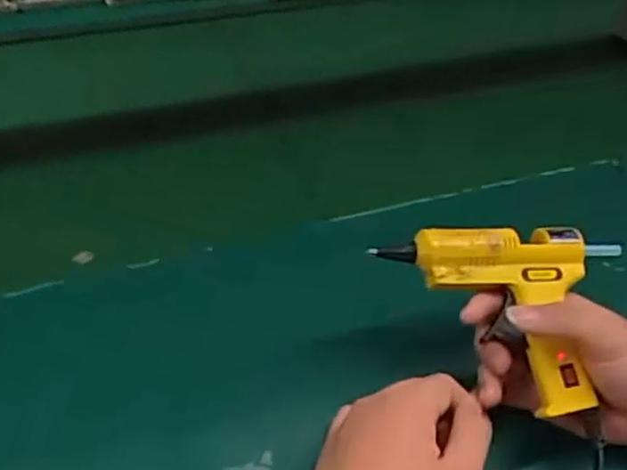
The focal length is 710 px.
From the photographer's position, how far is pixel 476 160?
0.895m

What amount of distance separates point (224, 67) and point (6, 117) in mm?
286

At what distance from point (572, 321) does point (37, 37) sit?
2.301 ft

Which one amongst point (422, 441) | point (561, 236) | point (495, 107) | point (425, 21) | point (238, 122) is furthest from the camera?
point (425, 21)

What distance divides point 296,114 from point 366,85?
8.5 cm

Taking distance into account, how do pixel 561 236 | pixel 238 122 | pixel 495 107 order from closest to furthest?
pixel 561 236
pixel 238 122
pixel 495 107

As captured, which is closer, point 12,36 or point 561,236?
point 561,236

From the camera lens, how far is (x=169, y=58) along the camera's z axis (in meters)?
0.899

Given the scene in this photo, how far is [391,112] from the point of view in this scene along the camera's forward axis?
811 millimetres

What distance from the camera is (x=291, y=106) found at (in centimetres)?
77.4

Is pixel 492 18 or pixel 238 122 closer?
pixel 238 122

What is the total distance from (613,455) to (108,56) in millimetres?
715

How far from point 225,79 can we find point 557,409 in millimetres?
631

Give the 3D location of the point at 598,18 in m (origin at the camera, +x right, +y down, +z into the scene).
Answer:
(0.453, -0.345, 1.120)

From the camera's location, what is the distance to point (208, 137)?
2.542 feet

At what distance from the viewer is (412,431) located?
40.7cm

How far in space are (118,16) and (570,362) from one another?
682mm

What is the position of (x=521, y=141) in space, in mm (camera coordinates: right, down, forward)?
(264, -118, 894)

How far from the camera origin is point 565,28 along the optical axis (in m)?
1.095

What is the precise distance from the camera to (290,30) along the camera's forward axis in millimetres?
933

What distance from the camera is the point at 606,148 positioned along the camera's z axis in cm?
91.1

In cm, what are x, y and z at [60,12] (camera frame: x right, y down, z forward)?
(-30.0, -26.3, 85.6)
